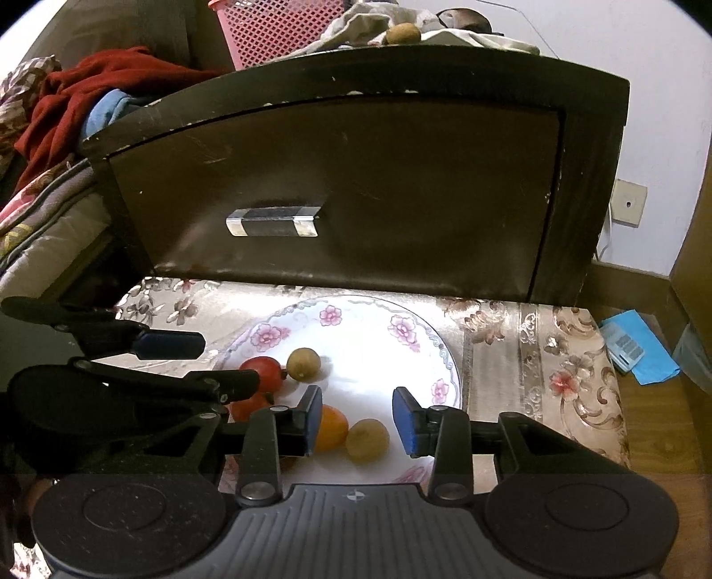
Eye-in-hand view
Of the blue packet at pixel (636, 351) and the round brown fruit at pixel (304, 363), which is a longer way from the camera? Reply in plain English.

The blue packet is the more distant one.

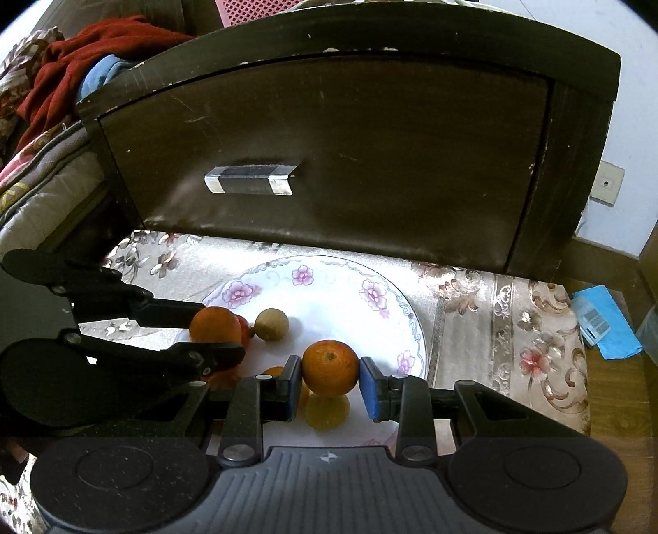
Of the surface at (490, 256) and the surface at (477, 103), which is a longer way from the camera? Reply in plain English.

The surface at (490, 256) is the more distant one.

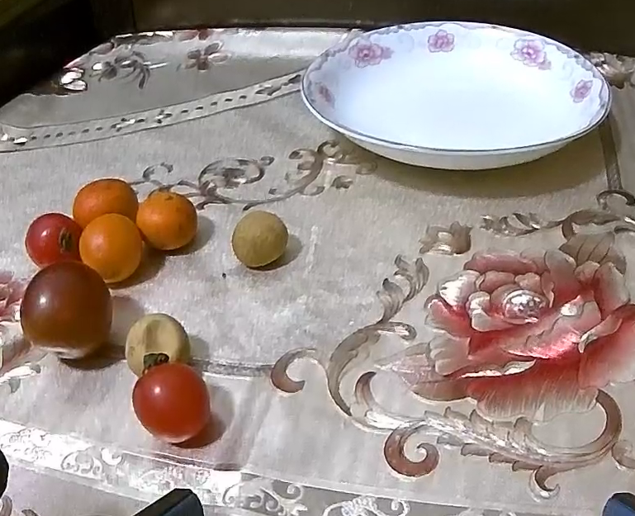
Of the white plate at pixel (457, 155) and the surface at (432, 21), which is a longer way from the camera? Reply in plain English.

The surface at (432, 21) is the more distant one.

